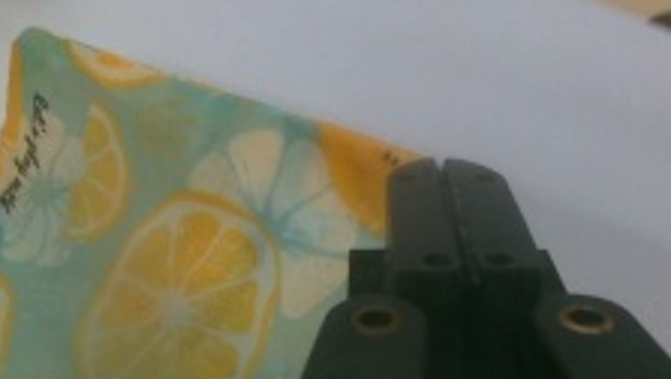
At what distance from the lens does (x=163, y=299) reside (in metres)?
0.157

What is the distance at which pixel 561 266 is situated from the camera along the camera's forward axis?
0.167 metres

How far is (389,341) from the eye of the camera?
6.7 centimetres

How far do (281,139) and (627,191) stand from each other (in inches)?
3.79

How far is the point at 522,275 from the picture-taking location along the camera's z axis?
7.9cm

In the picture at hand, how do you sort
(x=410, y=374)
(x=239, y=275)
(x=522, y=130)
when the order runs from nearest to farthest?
(x=410, y=374) < (x=239, y=275) < (x=522, y=130)

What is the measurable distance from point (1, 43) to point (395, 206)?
211mm

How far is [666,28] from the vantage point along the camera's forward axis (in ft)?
0.732

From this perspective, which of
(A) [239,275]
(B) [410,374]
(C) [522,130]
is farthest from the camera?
(C) [522,130]

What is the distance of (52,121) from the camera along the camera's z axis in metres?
0.177

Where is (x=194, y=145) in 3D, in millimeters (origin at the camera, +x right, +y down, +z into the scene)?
(-37, -11, 174)

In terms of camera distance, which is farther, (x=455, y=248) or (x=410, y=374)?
(x=455, y=248)

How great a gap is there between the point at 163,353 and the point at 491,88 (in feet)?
0.404

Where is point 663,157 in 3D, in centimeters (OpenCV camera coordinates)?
(9.5, -0.9, 18.1)

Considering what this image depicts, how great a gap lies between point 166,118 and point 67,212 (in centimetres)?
3.5

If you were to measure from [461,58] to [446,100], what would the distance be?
0.019 m

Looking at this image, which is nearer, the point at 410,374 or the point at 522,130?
the point at 410,374

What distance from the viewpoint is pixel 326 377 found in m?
0.063

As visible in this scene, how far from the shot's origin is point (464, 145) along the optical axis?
19.2 centimetres

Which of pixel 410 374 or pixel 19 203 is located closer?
pixel 410 374

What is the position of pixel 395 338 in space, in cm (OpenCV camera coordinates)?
(0.6, 1.5, 6.8)

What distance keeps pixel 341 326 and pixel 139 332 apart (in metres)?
0.094

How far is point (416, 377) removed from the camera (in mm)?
62
